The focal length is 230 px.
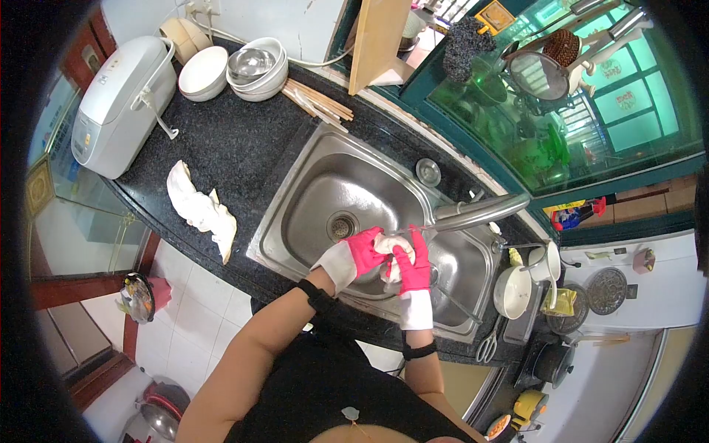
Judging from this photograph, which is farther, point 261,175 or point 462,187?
point 462,187

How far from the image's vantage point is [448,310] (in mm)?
781

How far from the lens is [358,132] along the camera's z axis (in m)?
0.570

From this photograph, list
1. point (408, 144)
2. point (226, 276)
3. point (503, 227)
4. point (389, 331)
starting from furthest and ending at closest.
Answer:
point (503, 227), point (408, 144), point (389, 331), point (226, 276)

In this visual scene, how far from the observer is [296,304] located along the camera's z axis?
342mm

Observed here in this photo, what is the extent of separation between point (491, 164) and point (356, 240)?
0.453 meters

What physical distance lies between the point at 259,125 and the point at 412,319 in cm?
55.8

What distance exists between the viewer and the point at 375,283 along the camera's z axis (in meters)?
0.656

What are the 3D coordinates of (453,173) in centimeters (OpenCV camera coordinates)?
(25.3, -13.9, 63.3)

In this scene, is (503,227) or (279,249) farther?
(503,227)

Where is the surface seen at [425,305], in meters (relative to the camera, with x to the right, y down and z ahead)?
(0.110, 0.166, 0.406)

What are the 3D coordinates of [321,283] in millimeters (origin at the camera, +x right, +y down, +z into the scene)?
(-80, 109, 370)

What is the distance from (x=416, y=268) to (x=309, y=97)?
49.2cm

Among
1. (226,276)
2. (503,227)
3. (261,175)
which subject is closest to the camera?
(226,276)

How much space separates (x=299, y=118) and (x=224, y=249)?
1.183 ft

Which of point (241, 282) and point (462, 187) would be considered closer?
point (241, 282)

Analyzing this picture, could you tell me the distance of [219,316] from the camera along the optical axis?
96.2 centimetres

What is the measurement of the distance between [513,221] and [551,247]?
0.205m

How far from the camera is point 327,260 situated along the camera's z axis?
15.28 inches

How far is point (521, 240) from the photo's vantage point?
0.746 meters

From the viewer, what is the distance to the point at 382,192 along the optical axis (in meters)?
0.706

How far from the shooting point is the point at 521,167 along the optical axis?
2.124 ft

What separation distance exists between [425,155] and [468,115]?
0.171m
